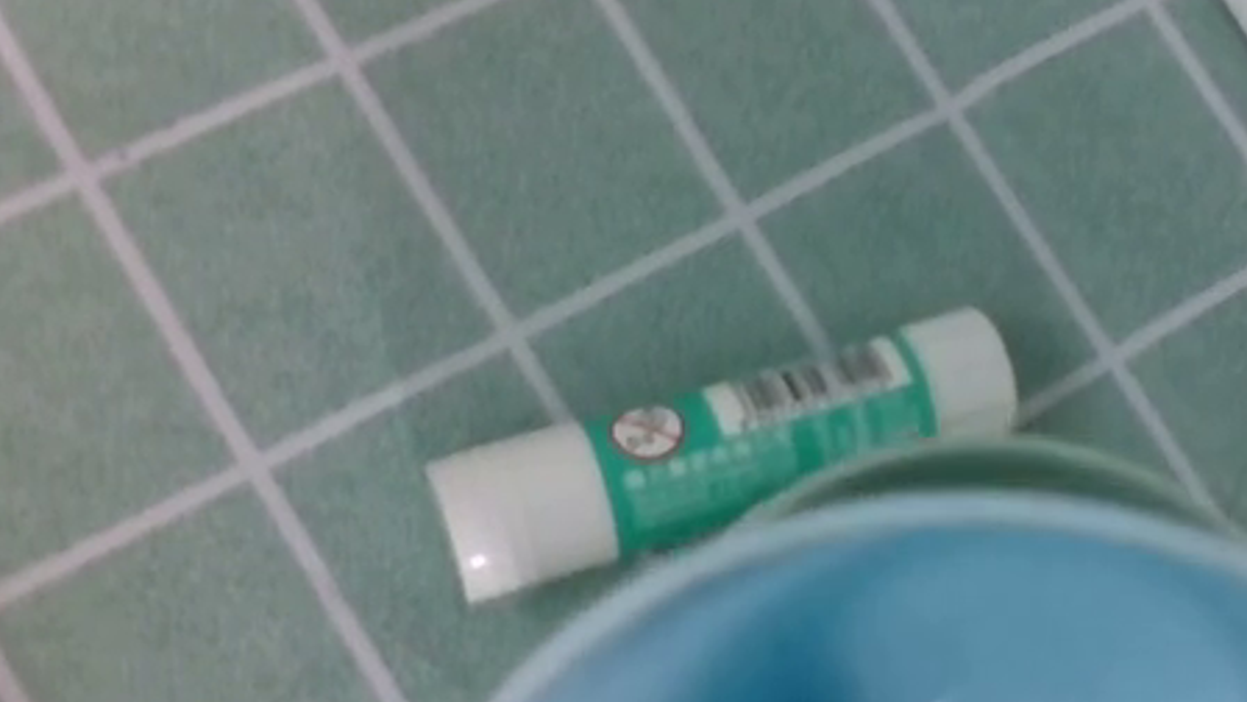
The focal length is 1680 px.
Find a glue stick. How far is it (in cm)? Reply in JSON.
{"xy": [546, 505], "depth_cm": 23.3}
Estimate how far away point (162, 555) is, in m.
0.235
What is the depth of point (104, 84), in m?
0.249
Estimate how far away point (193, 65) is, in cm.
25.3
